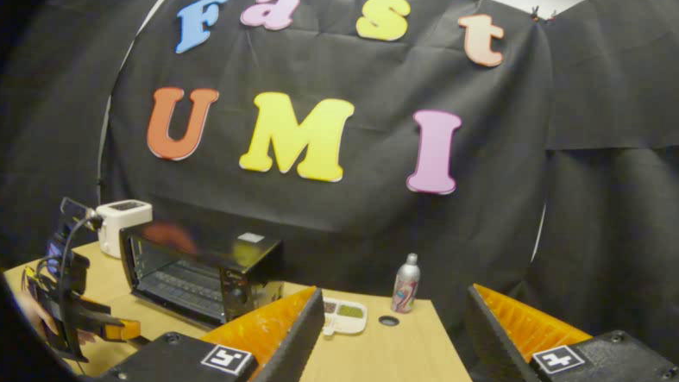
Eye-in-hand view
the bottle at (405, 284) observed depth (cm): 68.3
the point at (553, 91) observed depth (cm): 74.5
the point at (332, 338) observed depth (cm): 54.5
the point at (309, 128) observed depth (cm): 87.5
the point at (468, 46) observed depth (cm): 80.7
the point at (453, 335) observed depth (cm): 86.4
